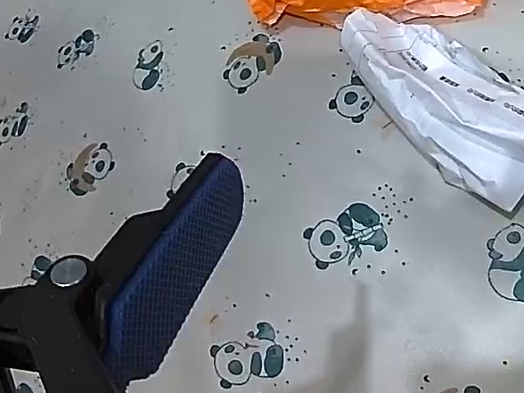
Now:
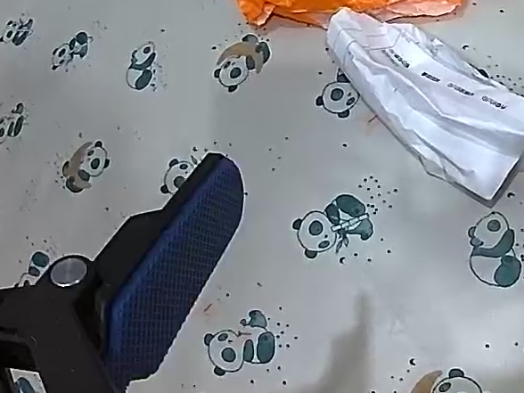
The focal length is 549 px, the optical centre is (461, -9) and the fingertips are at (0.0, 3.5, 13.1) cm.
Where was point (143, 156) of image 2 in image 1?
[148, 159]
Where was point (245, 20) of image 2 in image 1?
[256, 18]
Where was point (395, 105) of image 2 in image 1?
[412, 111]
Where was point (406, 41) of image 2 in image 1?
[424, 43]
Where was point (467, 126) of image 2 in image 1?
[487, 133]
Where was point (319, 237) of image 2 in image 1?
[331, 247]
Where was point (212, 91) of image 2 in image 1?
[221, 92]
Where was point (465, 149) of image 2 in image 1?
[485, 158]
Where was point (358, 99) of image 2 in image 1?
[373, 103]
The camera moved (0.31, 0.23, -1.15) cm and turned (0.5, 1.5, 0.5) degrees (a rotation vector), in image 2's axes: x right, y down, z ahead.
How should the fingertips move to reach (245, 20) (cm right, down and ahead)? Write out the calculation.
Match in image 1: (256, 18)
Lens distortion: too large to triangulate
Depth ≈ 29.4 cm
Right of the camera ≈ -12.2 cm
Down from the camera ≈ 1.6 cm
From the fingertips = (right, down, depth) − fingertips = (-12.2, 1.6, 29.4) − (0.0, 3.5, 13.1) = (-12.2, -1.9, 16.3) cm
Between the fingers? no
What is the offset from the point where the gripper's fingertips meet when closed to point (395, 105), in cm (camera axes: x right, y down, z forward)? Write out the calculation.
Match in image 1: (412, 111)
Lens distortion: small
With the camera's turn undone = (412, 111) rotated by (-0.5, -1.5, -0.5) degrees = (398, 117)
Shift in y = 117 − 105 = 12 px
Pixels from centre = 117 − (-9) = 126 px
Depth = (focal length × move down − pixels from centre × move ahead) / shift = (549 × 0.23 − 126 × (-1.15)) / 12 = (126.27 − (-144.9)) / 12 = 271.17 / 12 = 22.6 cm
Right of the camera = (x − centre x) × depth / focal length = (395 − 461) × 22.6 / 549 = -2.7 cm
Down from the camera = (y − centre y) × depth / focal length = (105 − (-9)) × 22.6 / 549 = 4.7 cm
From the fingertips = (right, down, depth) − fingertips = (-2.7, 4.7, 22.6) − (0.0, 3.5, 13.1) = (-2.7, 1.2, 9.5) cm
Between the fingers? no
